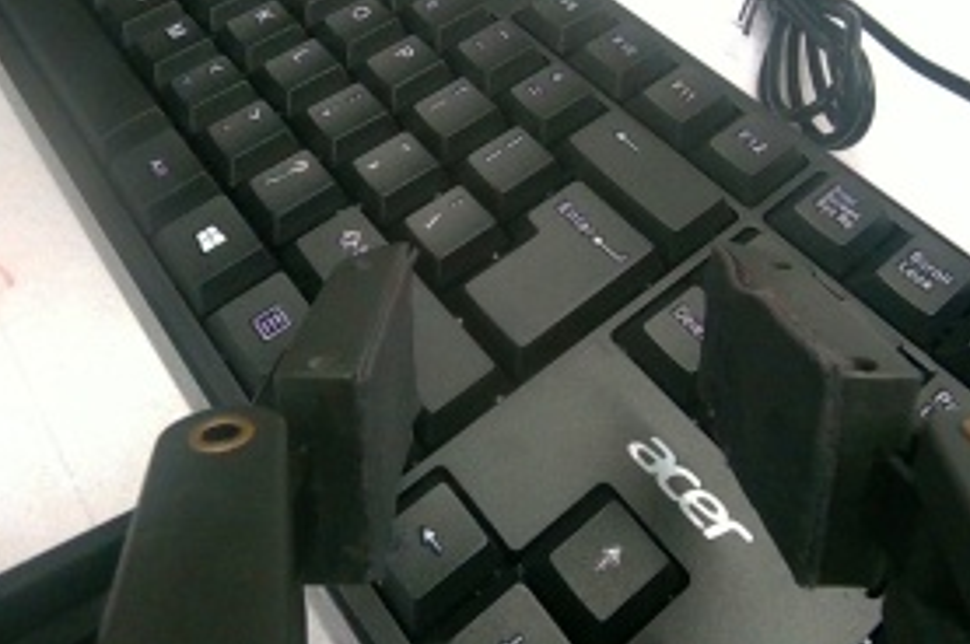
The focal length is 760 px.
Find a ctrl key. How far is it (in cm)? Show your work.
Position in the image: (253, 323)
Edges: (228, 359), (303, 302)
Size in pixels = sqrt((303 - 228)**2 + (359 - 302)**2) = 94 px
Real size ~ 1.7 cm
Depth = focal length * real size / size in pixels = 760 * 1.7 / 94 = 13.7 cm
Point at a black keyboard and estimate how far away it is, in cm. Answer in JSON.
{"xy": [327, 78], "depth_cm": 17.1}
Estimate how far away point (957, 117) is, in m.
0.193
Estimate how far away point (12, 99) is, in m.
0.198
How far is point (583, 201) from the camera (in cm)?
14.9
